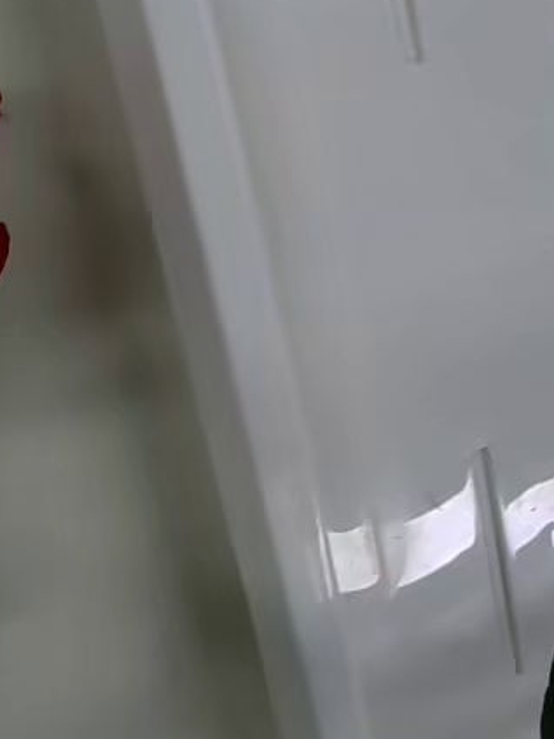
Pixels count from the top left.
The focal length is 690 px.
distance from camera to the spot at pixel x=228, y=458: 18.3cm
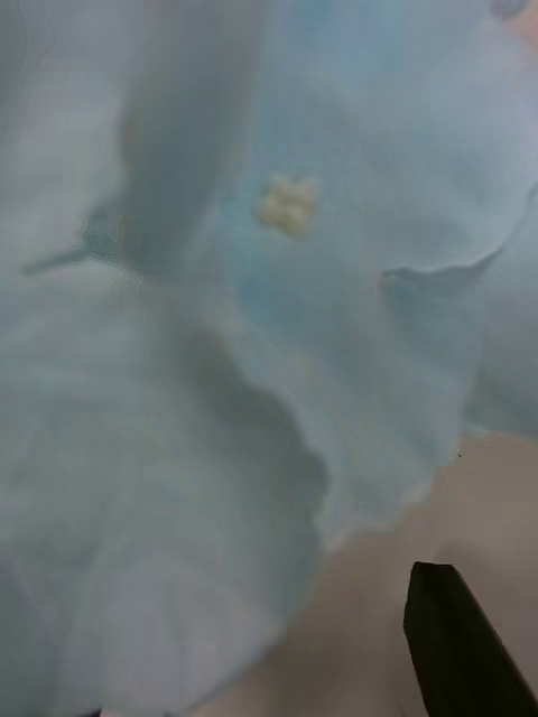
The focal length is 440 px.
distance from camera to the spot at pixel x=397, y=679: 11.3cm
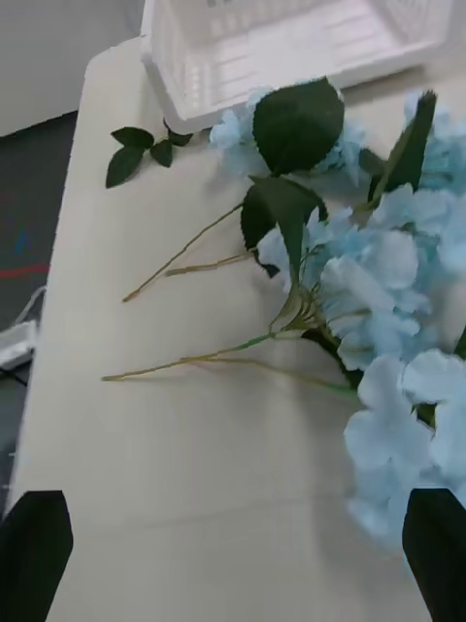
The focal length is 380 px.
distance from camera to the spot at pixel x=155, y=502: 29.7cm
